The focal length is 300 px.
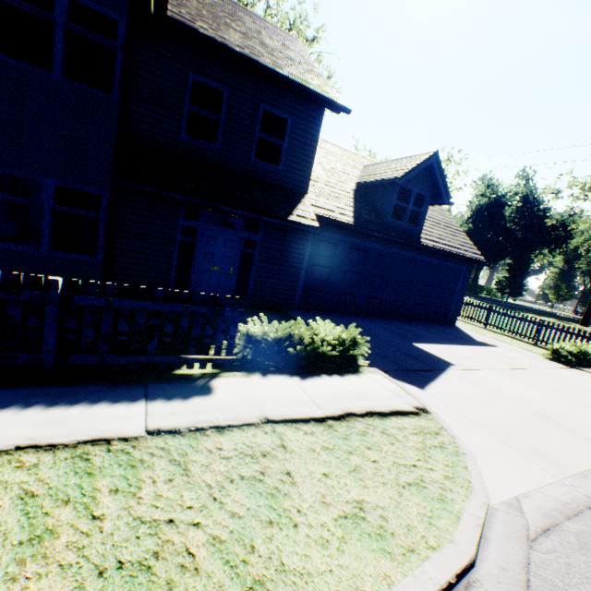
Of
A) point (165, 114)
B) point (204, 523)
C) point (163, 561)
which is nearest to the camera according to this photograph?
point (163, 561)

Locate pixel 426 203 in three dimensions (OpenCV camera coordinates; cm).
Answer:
(567, -398, 1281)

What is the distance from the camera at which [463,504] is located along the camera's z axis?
9.78ft

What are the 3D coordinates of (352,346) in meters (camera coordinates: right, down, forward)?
(1.21, 1.09, 6.28)

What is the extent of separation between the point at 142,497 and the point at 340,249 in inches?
390

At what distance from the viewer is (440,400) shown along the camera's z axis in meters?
5.48

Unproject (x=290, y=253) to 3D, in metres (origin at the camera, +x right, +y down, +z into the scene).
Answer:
(-0.18, -1.46, 10.28)

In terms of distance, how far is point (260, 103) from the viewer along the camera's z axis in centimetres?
870

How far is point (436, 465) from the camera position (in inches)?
138

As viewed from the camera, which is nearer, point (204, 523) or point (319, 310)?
point (204, 523)

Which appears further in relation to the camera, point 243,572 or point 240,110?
point 240,110

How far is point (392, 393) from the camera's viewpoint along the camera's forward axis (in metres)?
5.23

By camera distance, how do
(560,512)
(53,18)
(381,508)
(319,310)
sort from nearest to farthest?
(381,508)
(560,512)
(53,18)
(319,310)

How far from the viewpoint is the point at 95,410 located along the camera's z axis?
3219 mm

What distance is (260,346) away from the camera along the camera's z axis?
17.0 feet

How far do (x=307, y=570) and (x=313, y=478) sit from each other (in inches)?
33.4

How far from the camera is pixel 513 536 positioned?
2.82m

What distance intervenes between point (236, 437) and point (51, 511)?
159cm

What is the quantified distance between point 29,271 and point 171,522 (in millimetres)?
6775

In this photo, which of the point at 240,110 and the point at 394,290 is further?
the point at 394,290

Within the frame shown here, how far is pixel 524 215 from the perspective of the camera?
55.4 m

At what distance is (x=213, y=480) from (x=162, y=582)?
83 cm

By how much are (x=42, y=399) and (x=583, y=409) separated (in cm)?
984
